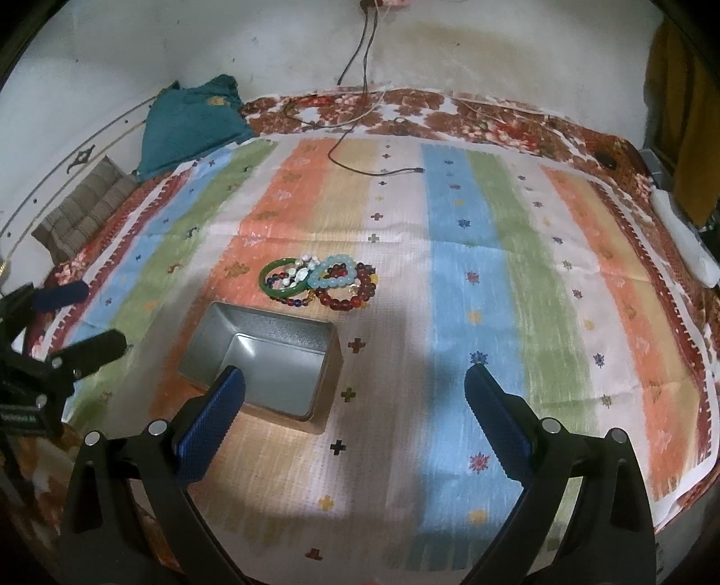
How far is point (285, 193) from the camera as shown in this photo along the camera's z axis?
500mm

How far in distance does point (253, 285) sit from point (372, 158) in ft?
1.31

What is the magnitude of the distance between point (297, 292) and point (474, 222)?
0.998 feet

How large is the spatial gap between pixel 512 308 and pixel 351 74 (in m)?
0.98

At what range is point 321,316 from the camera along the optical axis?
335mm

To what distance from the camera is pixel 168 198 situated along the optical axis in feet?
1.80

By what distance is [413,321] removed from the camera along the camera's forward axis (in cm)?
31.9

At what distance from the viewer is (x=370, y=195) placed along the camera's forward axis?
0.48 metres

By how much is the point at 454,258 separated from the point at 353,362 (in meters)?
0.20

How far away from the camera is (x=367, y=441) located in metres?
0.24

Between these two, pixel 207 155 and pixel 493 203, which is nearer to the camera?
pixel 493 203

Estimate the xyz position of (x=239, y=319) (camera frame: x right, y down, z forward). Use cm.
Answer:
(-13.2, 2.7, 28.2)

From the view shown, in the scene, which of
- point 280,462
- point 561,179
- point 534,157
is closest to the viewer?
point 280,462

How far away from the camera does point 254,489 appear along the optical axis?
0.20 m

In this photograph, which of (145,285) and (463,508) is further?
(145,285)

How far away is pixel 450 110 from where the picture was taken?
724 mm

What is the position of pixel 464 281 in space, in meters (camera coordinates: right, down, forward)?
(0.140, -0.017, 0.351)

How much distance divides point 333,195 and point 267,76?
2.723ft

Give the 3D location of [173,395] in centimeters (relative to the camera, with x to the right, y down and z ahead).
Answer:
(-22.0, 12.0, 25.8)

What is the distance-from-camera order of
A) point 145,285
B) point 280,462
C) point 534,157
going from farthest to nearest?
1. point 534,157
2. point 145,285
3. point 280,462

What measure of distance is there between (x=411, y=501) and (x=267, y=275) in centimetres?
32.6

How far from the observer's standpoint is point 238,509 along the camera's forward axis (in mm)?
183

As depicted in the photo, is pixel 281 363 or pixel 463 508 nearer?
pixel 463 508
